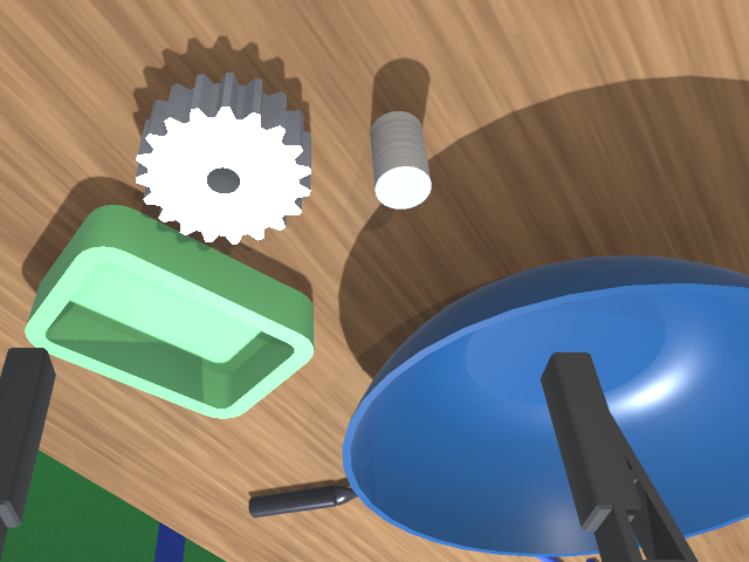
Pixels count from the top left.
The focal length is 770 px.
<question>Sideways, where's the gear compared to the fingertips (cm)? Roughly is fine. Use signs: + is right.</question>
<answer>-2</answer>
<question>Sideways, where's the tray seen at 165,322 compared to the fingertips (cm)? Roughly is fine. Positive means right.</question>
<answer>-5</answer>
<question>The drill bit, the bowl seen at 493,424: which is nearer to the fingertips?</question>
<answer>bowl</answer>
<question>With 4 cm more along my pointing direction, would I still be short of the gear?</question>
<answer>Yep</answer>
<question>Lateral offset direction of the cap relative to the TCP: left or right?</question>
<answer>right</answer>
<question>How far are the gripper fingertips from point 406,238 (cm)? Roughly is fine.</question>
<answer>14</answer>
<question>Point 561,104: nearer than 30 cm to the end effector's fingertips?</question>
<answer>Yep</answer>
